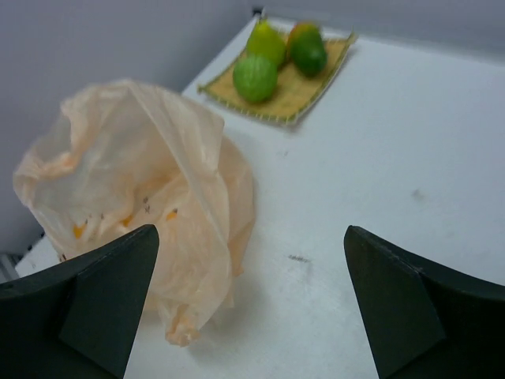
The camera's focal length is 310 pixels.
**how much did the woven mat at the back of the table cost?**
the photo doesn't show what the mat cost, so i can't tell.

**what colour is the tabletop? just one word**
white

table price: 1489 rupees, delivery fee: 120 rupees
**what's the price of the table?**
the table's price is 1489 rupees.

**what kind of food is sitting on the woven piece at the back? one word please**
fruit

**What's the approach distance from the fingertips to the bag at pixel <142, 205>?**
Roughly 0.212 meters.

